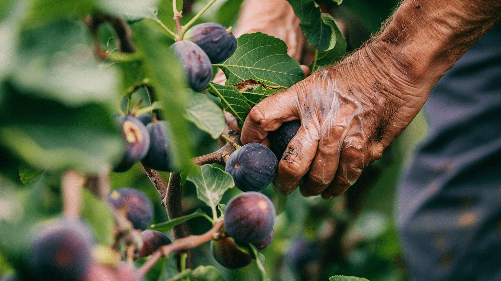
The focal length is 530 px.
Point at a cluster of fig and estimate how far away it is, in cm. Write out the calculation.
Position in the image: (244, 229)
Edges: (224, 266), (263, 194)
Size in pixels = sqrt((263 - 224)^2 + (266 - 194)^2) = 82 px
True size ≈ 7.3 cm
Depth = focal length * true size / size in pixels = 530 * 7.3 / 82 = 47.2 cm
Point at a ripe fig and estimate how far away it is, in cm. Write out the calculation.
Position in the image: (132, 142)
Edges: (129, 168), (135, 117)
Size in pixels = sqrt((135 - 129)^2 + (168 - 117)^2) = 51 px
True size ≈ 4.0 cm
Depth = focal length * true size / size in pixels = 530 * 4.0 / 51 = 41.6 cm
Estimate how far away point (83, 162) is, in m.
0.33
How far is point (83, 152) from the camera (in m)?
0.33
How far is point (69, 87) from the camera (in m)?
0.32
